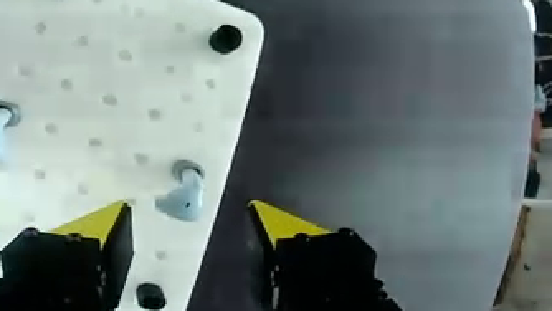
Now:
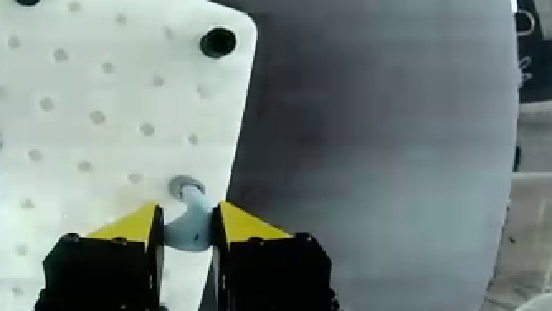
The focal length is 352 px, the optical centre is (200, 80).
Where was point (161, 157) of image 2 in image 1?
[166, 141]
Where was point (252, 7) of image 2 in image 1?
[261, 8]
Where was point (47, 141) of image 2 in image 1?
[62, 117]
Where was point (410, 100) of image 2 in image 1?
[418, 109]
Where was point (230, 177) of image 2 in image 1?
[231, 165]
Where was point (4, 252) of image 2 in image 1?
[12, 218]
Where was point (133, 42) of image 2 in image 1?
[148, 33]
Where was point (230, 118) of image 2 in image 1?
[235, 110]
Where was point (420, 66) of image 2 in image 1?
[430, 77]
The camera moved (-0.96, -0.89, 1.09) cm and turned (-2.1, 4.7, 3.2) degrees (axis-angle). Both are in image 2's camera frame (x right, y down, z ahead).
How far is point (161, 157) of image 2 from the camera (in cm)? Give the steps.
In image 1: (166, 141)
Lens distortion: small
With the camera's turn undone = (166, 141) rotated by (2.1, -4.7, -3.2) degrees = (140, 131)
Disparity in y = 131 - 157 = -26 px
Pixels from centre = 131 - 80 = 51 px
Depth = (focal length * move down - pixels from centre * move ahead) / disparity = (352 * (-0.89) - 51 * 1.09) / (-26) = (-313.28 - 55.59) / (-26) = -368.87 / (-26) = 14.2 cm
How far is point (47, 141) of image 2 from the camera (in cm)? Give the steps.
In image 1: (62, 117)
Lens distortion: too large to triangulate
Depth by eye ~ 12.3 cm
